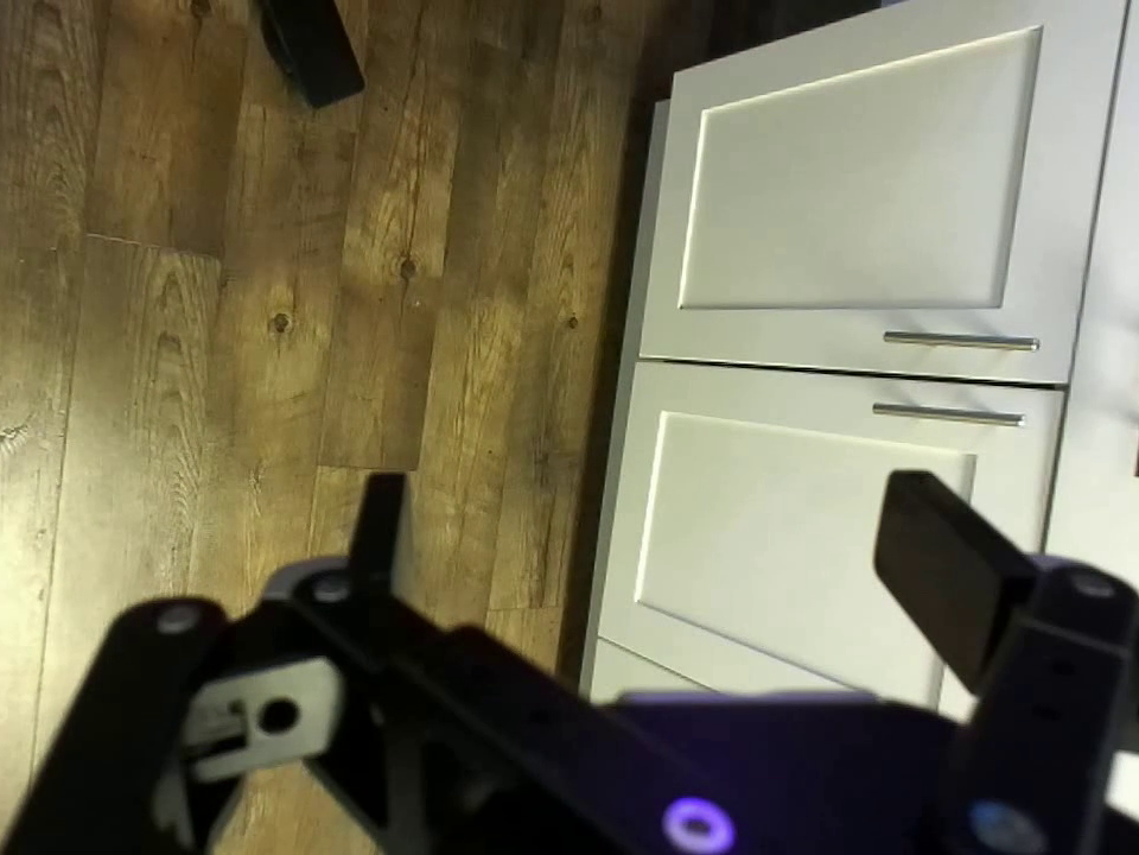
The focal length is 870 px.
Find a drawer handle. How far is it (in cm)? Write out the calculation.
Pixel: (981, 417)
Edges: (872, 408), (1024, 421)
Size in pixels = √((1024 − 872)² + (421 − 408)²) = 153 px
True size ≈ 15.4 cm
Depth = focal length × true size ÷ size in pixels = 870 × 15.4 ÷ 153 = 87.6 cm
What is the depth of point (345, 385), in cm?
117.2
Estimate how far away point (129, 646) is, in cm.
10.2
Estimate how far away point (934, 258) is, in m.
0.93
